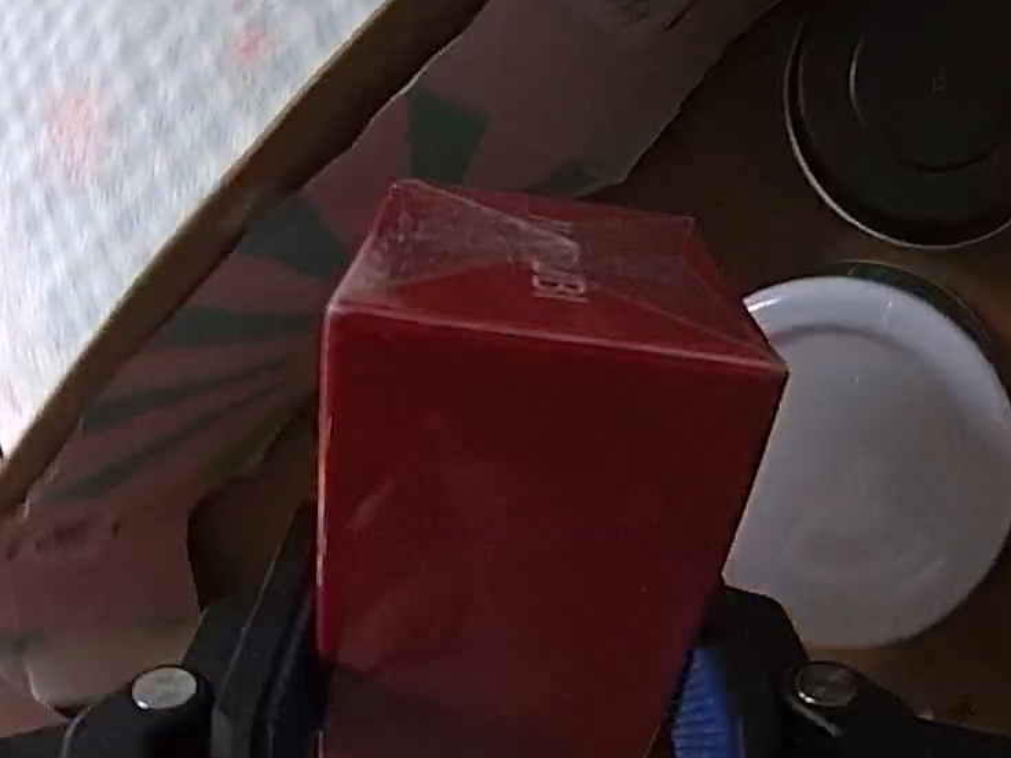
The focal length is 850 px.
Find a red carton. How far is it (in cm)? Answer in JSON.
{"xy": [527, 475], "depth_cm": 8.2}
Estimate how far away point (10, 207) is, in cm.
32.4
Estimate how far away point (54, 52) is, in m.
0.307
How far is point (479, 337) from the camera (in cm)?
7.7
